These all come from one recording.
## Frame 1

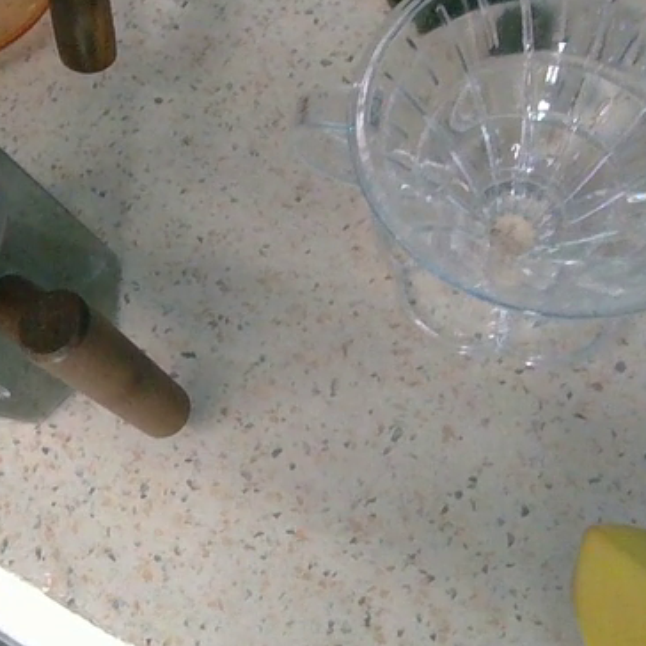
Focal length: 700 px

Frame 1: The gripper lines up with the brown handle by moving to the left.
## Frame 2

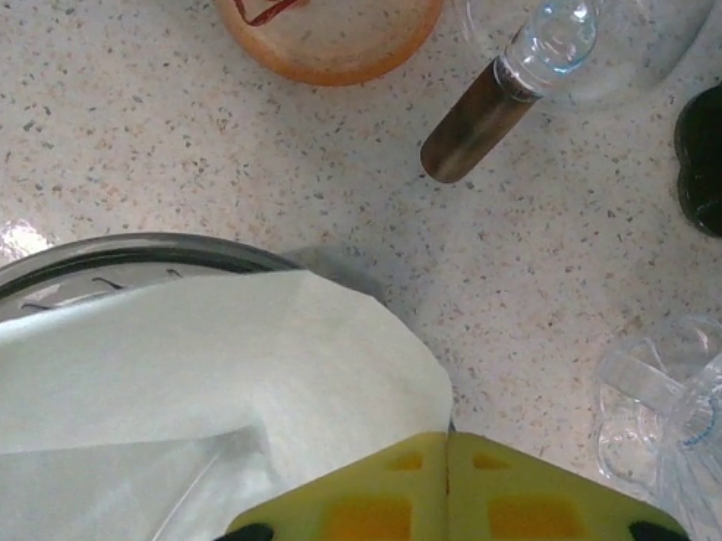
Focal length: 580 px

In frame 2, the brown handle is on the right.
